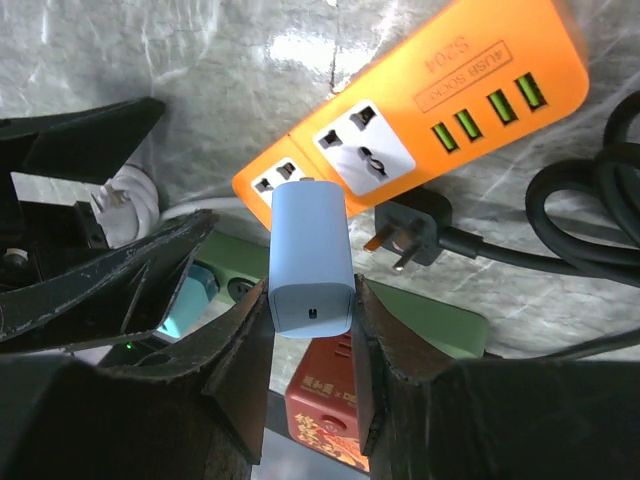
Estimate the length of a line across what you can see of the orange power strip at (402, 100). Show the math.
True size ~ 4.8 cm
Edge pixels: (383, 59), (437, 175)
Size in the image = sqrt((437 - 383)**2 + (175 - 59)**2) = 128 px
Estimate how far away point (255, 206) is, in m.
0.212
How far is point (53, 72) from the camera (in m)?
0.257
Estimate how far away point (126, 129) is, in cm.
23.1
